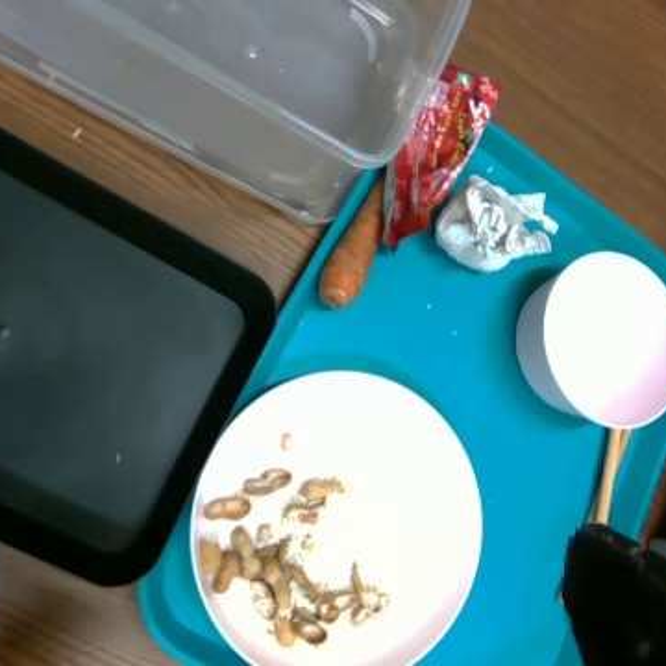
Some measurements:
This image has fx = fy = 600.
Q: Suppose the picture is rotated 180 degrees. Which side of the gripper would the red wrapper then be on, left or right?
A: Left.
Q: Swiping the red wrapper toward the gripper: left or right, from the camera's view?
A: Left.
